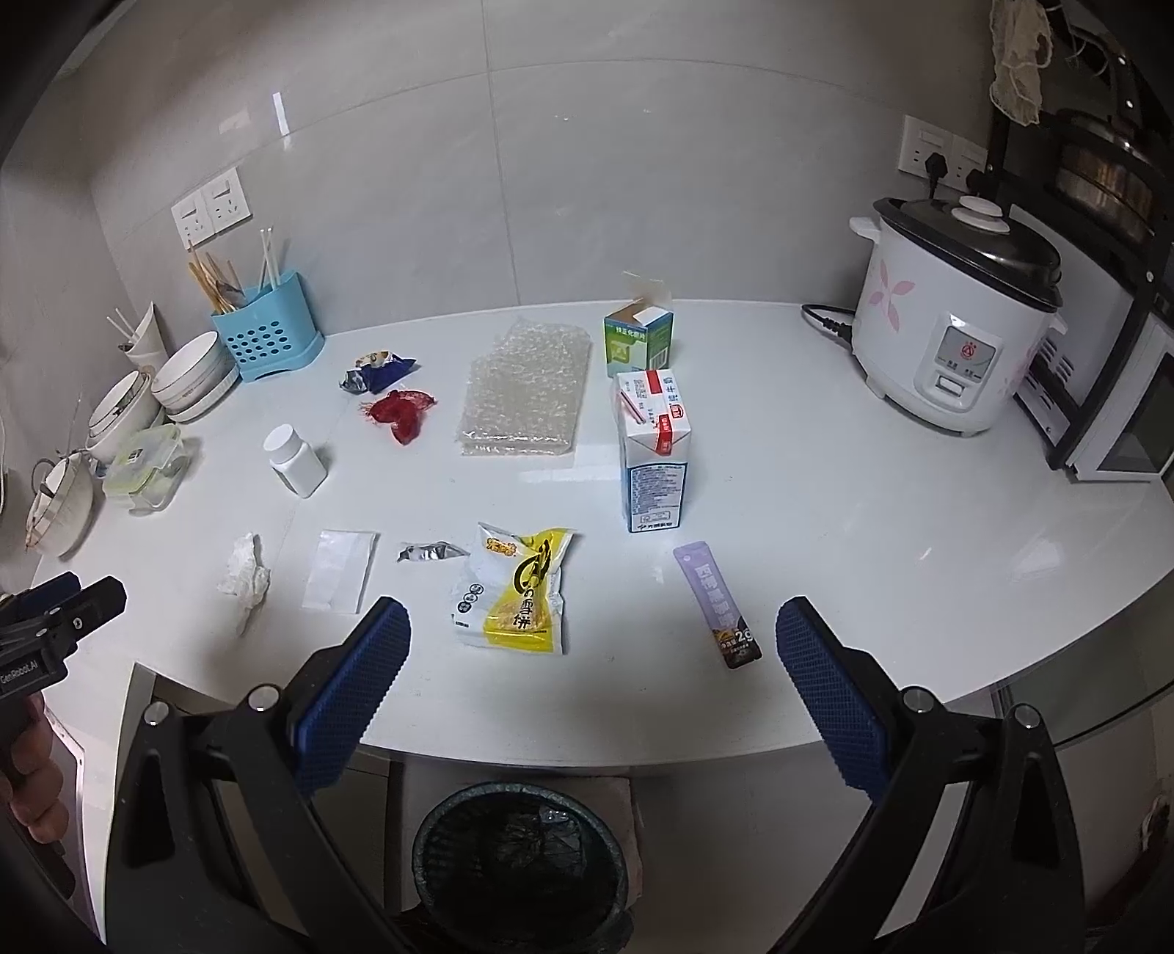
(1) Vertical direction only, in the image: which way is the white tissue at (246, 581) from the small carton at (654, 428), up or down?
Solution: down
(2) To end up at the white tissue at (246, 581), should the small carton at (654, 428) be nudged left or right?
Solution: left
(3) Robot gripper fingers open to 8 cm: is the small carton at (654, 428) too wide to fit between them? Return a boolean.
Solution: false
